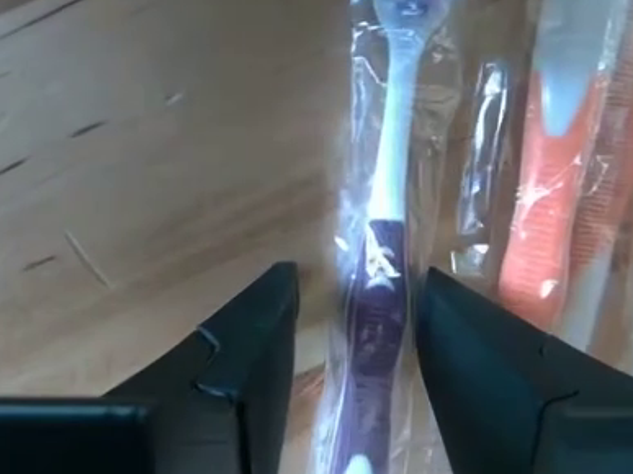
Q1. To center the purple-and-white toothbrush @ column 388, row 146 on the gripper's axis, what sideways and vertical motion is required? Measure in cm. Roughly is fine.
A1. right by 1 cm and up by 3 cm

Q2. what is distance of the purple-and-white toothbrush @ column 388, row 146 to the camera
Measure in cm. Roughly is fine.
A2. 10 cm

